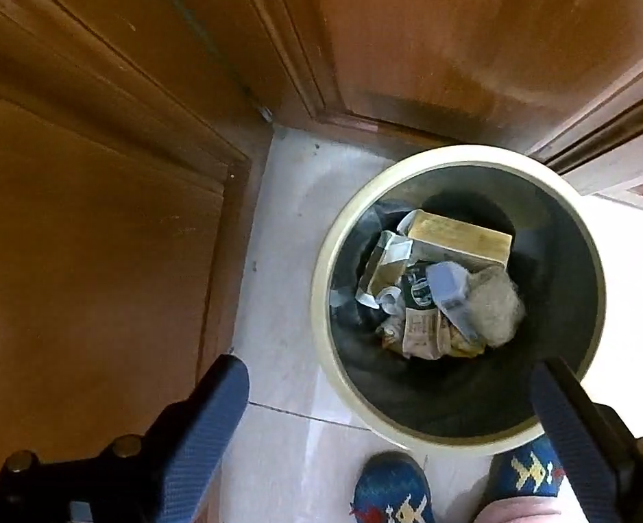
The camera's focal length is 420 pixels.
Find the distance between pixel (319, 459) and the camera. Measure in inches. 22.9 inches
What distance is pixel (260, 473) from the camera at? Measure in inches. 23.7 inches
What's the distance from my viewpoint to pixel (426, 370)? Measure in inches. 20.3 inches
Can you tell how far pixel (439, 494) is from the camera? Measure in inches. 22.7 inches
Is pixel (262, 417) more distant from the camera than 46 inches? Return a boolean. False
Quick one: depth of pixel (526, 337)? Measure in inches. 18.1 inches
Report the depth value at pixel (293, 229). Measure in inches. 22.8 inches
